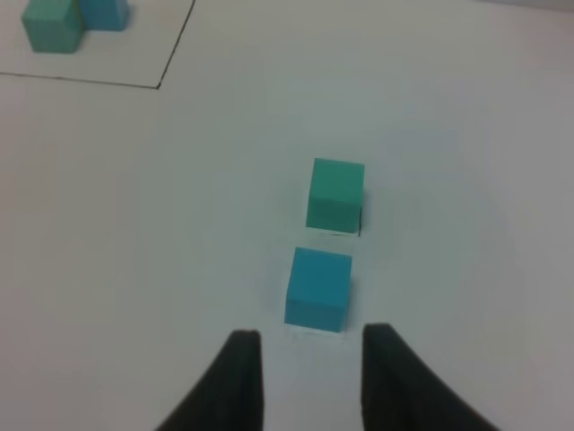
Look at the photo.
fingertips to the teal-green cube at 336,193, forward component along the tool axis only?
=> About 28.8 centimetres
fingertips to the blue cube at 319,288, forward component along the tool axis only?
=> About 21.7 centimetres
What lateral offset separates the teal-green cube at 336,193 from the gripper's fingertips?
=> Right: 4.3 centimetres
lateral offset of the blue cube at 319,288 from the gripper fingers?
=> Right: 2.5 centimetres
